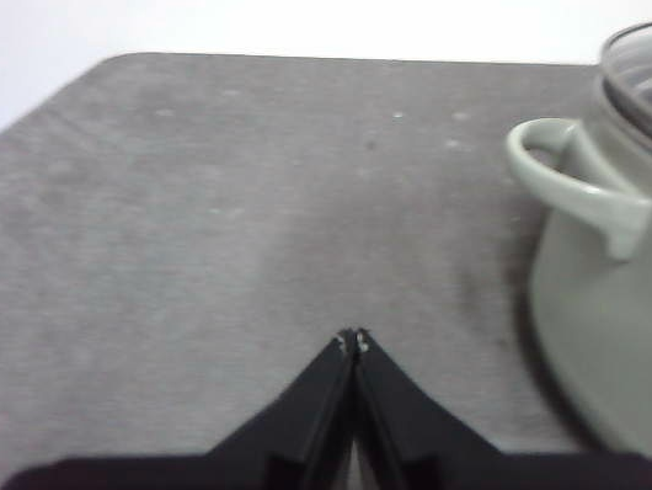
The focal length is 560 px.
Q: Depth reading at the spot at (351, 112)? Reply in plain English.
A: From the lens, the spot at (351, 112) is about 57.6 cm away.
Q: Can you tell if the spot at (619, 292) is closer to the camera than the spot at (241, 201)? (yes/no)
A: Yes.
Q: I want to know how far the spot at (422, 235) is from the camera. Reply in plain English.
A: The spot at (422, 235) is at a depth of 38.6 cm.
Q: Is it the case that the spot at (509, 198) is closer to the camera than the spot at (201, 38)? (yes/no)
A: Yes.
Q: At what distance from the camera does the spot at (52, 236) appear? Reply in plain English.
A: From the viewpoint of this photo, the spot at (52, 236) is 38.5 cm away.
